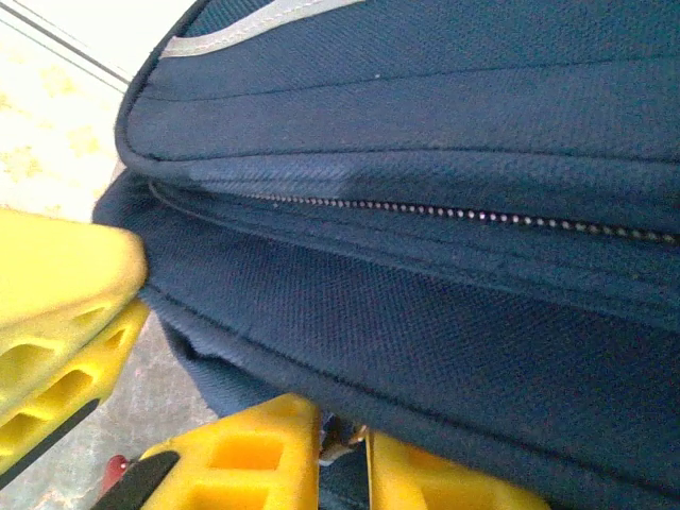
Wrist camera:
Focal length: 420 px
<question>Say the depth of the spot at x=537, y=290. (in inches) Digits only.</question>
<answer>2.4</answer>
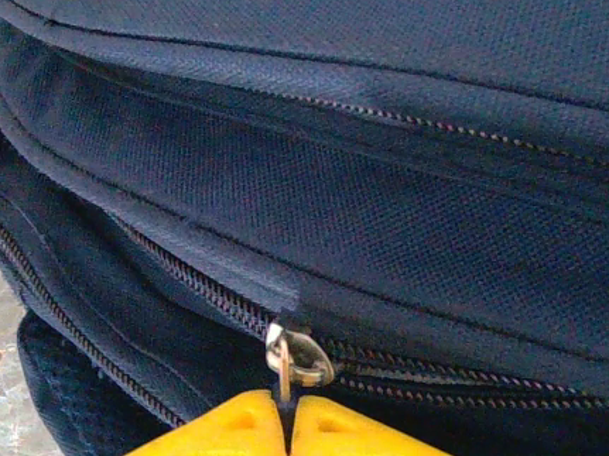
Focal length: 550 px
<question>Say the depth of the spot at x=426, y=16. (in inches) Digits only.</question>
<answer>3.4</answer>
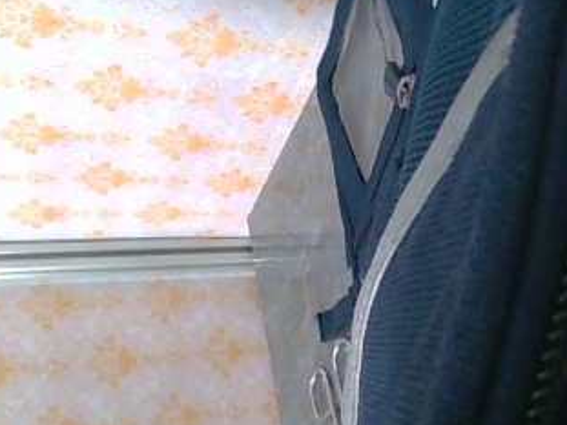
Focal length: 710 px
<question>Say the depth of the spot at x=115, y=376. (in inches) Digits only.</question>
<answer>31.6</answer>
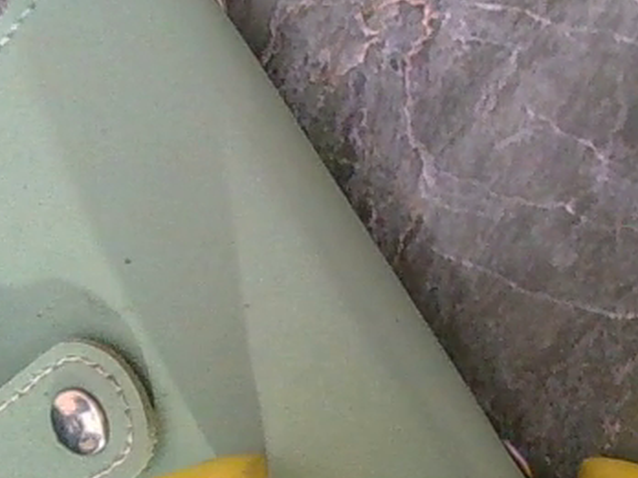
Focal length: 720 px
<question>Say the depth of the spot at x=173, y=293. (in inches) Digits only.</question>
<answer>3.9</answer>
